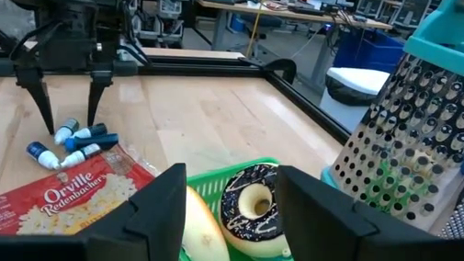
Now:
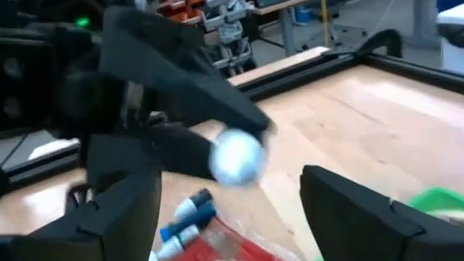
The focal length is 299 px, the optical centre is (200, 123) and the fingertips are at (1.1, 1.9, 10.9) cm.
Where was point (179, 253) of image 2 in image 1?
[80, 161]
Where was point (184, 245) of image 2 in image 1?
[86, 157]
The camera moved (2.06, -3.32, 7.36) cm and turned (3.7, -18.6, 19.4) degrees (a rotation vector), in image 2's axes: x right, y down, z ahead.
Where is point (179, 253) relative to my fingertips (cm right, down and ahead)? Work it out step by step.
Match in image 1: (80, 161)
Lens distortion: small
With the camera's turn undone = (80, 161) rotated by (-3.7, 18.6, -19.4) degrees = (202, 198)
Parallax in y = 198 - 253 = -55 px
Pixels from centre = 198 - 123 = 75 px
Depth = (focal length * move down - pixels from centre * move ahead) / parallax = (299 * (-3.32) - 75 * 7.36) / (-55) = (-992.68 - 552) / (-55) = -1544.68 / (-55) = 28.1 cm
Right of the camera = (x - centre x) * depth / focal length = (179 - 200) * 28.1 / 299 = -2.0 cm
Down from the camera = (y - centre y) * depth / focal length = (253 - 123) * 28.1 / 299 = 12.2 cm
From the fingertips = (right, down, depth) - fingertips = (-2.0, 12.2, 28.1) - (1.1, 1.9, 10.9) = (-3.1, 10.3, 17.2) cm
Is that point where the fingertips would close? no
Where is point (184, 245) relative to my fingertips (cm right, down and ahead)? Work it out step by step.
Match in image 1: (86, 157)
Lens distortion: small
With the camera's turn undone = (86, 157) rotated by (-3.7, 18.6, -19.4) degrees = (205, 192)
Parallax in y = 192 - 245 = -53 px
Pixels from centre = 192 - 123 = 69 px
Depth = (focal length * move down - pixels from centre * move ahead) / parallax = (299 * (-3.32) - 69 * 7.36) / (-53) = (-992.68 - 507.84) / (-53) = -1500.52 / (-53) = 28.3 cm
Right of the camera = (x - centre x) * depth / focal length = (184 - 200) * 28.3 / 299 = -1.5 cm
Down from the camera = (y - centre y) * depth / focal length = (245 - 123) * 28.3 / 299 = 11.5 cm
From the fingertips = (right, down, depth) - fingertips = (-1.5, 11.5, 28.3) - (1.1, 1.9, 10.9) = (-2.6, 9.6, 17.4) cm
Is that point where the fingertips would close? no
